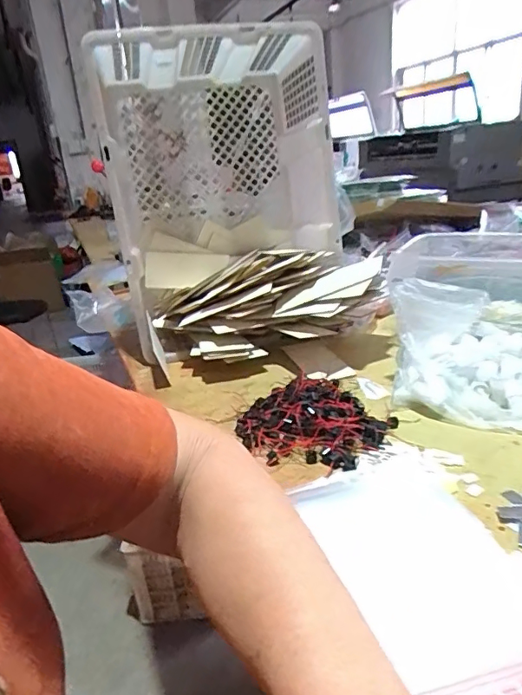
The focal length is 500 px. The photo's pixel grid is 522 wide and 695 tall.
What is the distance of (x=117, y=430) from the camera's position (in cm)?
28.6

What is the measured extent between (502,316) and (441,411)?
0.196m

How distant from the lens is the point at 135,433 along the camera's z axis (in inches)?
11.58

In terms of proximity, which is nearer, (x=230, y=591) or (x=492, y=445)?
(x=230, y=591)

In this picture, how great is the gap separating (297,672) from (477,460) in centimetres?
35.0

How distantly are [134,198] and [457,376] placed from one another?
2.080ft

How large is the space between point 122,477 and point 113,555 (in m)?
1.329

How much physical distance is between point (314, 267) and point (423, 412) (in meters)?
0.299

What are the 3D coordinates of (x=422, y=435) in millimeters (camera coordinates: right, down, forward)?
(181, 99, 563)

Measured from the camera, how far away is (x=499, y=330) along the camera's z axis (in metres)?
0.678

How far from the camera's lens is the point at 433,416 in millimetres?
592

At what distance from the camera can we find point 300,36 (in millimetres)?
800

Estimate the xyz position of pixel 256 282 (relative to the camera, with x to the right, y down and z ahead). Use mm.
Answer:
(-7, -99, 759)

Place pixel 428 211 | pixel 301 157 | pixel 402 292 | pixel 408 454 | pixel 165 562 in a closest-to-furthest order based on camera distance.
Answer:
pixel 408 454, pixel 402 292, pixel 301 157, pixel 165 562, pixel 428 211

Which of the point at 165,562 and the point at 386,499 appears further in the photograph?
the point at 165,562

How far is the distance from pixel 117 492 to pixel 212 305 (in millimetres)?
510

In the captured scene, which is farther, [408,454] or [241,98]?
[241,98]

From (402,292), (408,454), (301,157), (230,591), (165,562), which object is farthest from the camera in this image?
(165,562)

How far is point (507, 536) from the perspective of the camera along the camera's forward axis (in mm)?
403

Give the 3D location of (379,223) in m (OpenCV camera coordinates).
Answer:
(0.347, -0.365, 1.472)

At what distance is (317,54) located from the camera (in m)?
0.781

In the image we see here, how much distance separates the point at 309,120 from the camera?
2.712 ft

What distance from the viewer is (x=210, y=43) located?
781 millimetres
